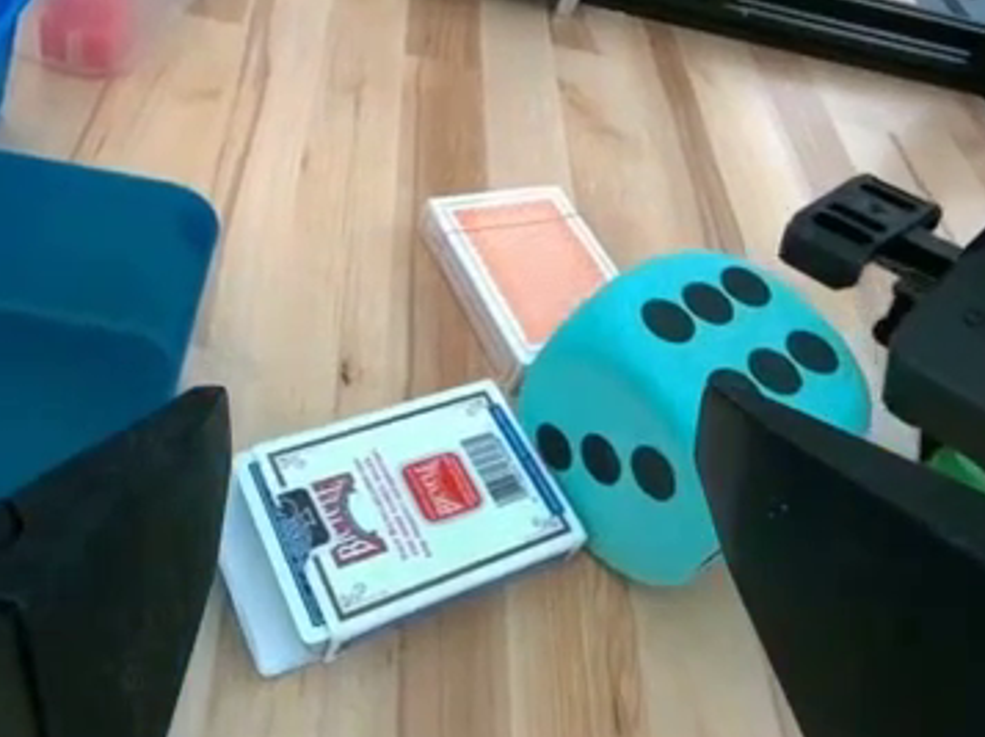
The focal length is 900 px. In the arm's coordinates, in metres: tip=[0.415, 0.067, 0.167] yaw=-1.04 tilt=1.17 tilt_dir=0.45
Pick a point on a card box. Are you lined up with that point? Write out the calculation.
Card box: at (409, 509)
Spot straight below the gripper: below the picture
Error right in the picture ~ 0.021 m
Error up in the picture ~ 0.086 m
Picture right, in the arm's axes = (cos(yaw), sin(yaw)) = (cos(-1.04), sin(-1.04)) = (0.506, -0.862)
Picture up, in the arm's axes = (-sin(yaw), cos(yaw)) = (0.862, 0.506)
Move = error right * picture right + error up * picture up = 0.021 * (0.506, -0.862) + 0.086 * (0.862, 0.506) = (0.085, 0.025) m
New position = tip + move = (0.415, 0.067) + (0.085, 0.025) = (0.500, 0.092) m
Length of the move = sqrt(0.085**2 + 0.025**2) = 0.089 m
Lined up (within 0.02 m)? 0.089 >= 0.02, so no
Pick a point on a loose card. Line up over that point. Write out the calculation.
Loose card: at (517, 266)
Spot straight below the gripper: below the picture
Error right in the picture ~ 0.067 m
Error up in the picture ~ 0.203 m
Picture right, in the arm's axes = (cos(yaw), sin(yaw)) = (cos(-1.04), sin(-1.04)) = (0.506, -0.862)
Picture up, in the arm's axes = (-sin(yaw), cos(yaw)) = (0.862, 0.506)
Move = error right * picture right + error up * picture up = 0.067 * (0.506, -0.862) + 0.203 * (0.862, 0.506) = (0.209, 0.045) m
New position = tip + move = (0.415, 0.067) + (0.209, 0.045) = (0.624, 0.112) m
Length of the move = sqrt(0.209**2 + 0.045**2) = 0.214 m
Lined up to begin with (within 0.02 m)? 0.214 >= 0.02, so no
